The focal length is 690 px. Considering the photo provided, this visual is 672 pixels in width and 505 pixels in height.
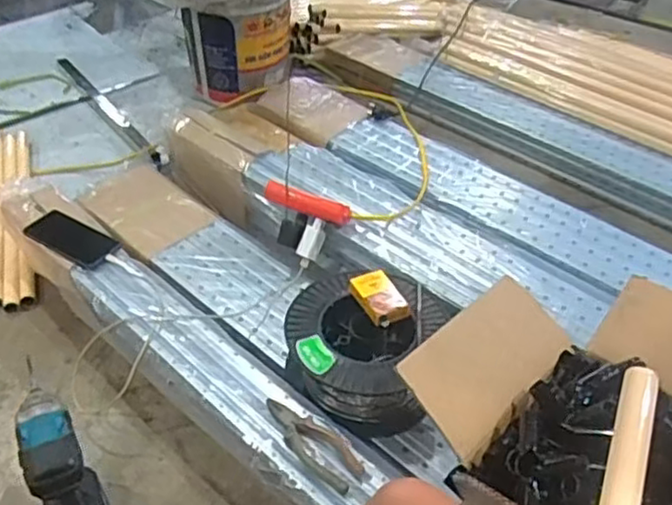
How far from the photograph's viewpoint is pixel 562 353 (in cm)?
92.0

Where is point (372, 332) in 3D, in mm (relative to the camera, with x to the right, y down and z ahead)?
(54, 117, 1017)

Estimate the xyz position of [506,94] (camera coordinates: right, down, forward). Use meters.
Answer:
(0.419, -0.388, 1.705)

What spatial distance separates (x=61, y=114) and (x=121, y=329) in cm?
88.5

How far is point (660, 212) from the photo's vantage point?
146.9 cm

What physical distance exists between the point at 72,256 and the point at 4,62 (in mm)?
1033

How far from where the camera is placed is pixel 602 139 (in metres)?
1.581

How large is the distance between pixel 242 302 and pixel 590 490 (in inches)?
24.95

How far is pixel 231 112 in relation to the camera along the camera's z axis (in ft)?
5.438

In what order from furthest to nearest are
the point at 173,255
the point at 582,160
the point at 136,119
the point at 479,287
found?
1. the point at 136,119
2. the point at 582,160
3. the point at 173,255
4. the point at 479,287

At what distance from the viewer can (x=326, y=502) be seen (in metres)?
0.835

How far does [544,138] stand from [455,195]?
0.327 m

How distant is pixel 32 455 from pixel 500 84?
4.487 feet

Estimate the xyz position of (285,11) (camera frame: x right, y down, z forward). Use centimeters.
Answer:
(-11.8, -56.4, 163.1)

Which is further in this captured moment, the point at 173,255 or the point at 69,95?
the point at 69,95

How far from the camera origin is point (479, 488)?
0.654 meters

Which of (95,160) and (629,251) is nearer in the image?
(629,251)

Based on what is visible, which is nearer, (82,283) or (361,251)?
(82,283)

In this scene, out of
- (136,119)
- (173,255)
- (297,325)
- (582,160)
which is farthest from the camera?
(136,119)

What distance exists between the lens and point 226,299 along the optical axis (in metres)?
1.183

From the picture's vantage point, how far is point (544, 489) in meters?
0.765

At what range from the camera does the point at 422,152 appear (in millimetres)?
1518

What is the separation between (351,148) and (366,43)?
0.476 m
